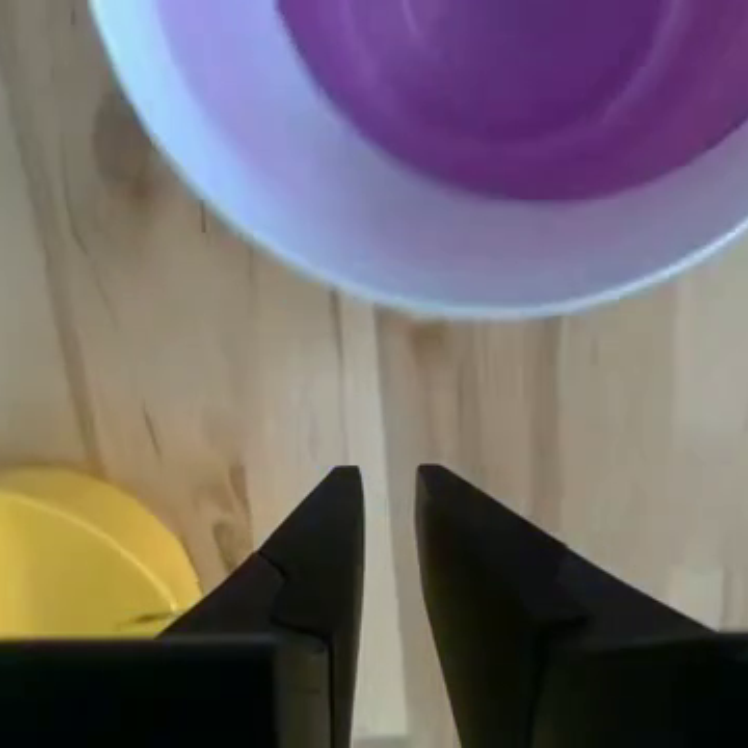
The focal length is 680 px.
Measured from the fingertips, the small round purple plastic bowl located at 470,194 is 0.10 m away.
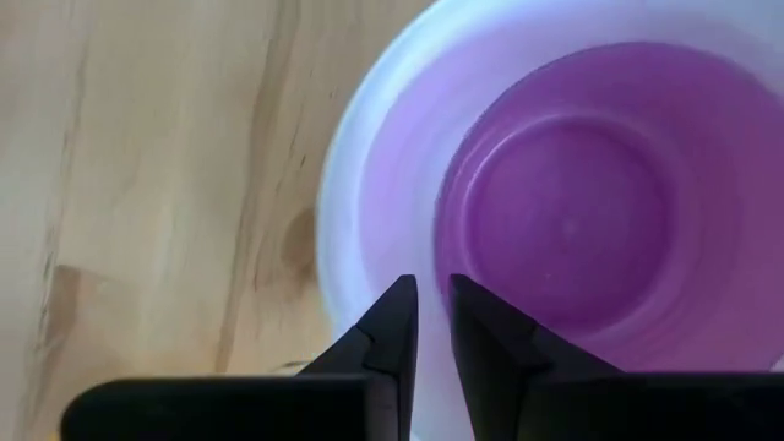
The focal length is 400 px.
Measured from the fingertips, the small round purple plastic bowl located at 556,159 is 0.08 m away.
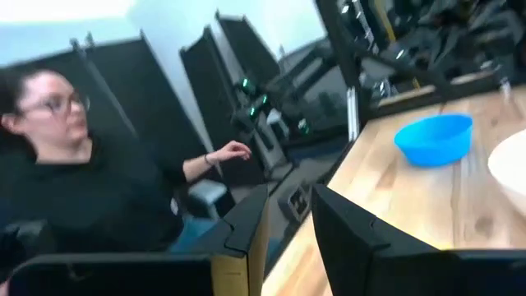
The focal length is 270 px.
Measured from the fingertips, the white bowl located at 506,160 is 0.34 m away.
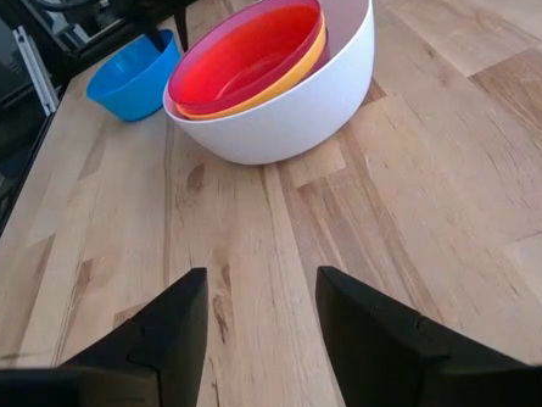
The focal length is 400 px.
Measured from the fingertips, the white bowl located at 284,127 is 0.16 m away.
